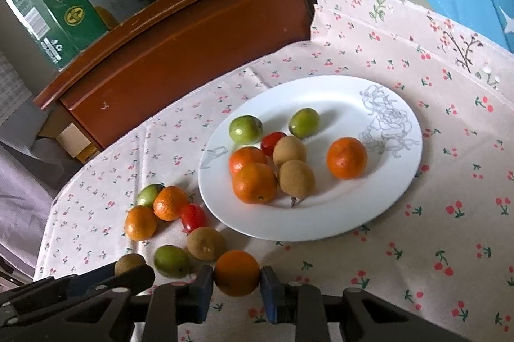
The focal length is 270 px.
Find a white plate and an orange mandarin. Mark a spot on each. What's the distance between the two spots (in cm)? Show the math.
White plate: pixel (311, 229), depth ~ 17.1 cm
Orange mandarin: pixel (236, 273), depth ~ 13.3 cm
Offset across the image ~ 5.2 cm
Depth offset = 17.1 - 13.3 = 3.8 cm
Total distance = sqrt(offset across the image**2 + depth offset**2) = sqrt(5.2**2 + 3.8**2) = 6.4 cm
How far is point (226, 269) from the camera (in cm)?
13.5
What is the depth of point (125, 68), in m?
0.346
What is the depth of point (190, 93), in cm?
39.8
